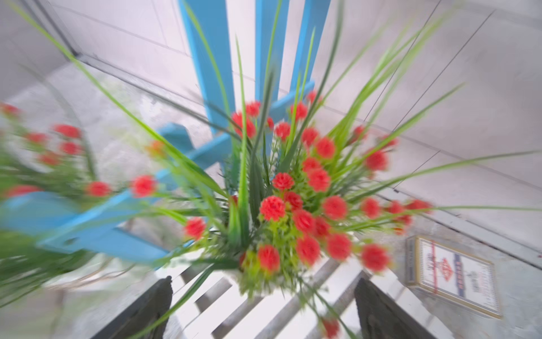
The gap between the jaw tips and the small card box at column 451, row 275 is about 10.2 inches.
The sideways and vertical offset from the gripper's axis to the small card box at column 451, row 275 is 8.6 inches right and 4.2 inches down.
